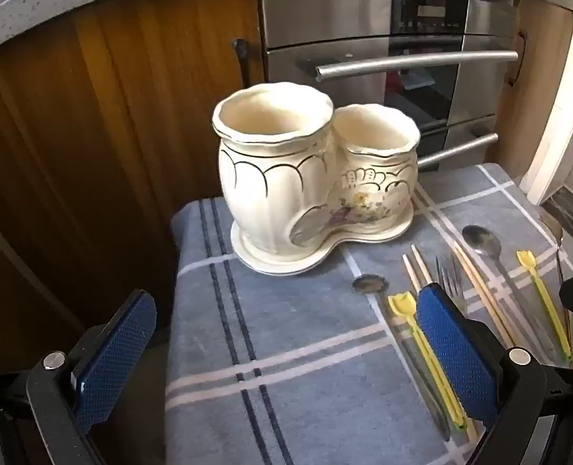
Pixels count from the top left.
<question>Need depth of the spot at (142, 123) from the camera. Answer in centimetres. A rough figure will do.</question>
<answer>36 cm from the camera.</answer>
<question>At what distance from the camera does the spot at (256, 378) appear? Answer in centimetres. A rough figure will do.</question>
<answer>It's roughly 24 cm from the lens.</answer>
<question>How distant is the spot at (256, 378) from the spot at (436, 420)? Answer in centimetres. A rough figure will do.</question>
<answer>They're about 15 cm apart.</answer>
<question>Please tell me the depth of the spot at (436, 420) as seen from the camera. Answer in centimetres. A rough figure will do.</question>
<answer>It's about 20 cm away.</answer>
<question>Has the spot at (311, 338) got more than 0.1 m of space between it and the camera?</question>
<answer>yep</answer>
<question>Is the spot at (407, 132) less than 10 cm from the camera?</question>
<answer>nope</answer>
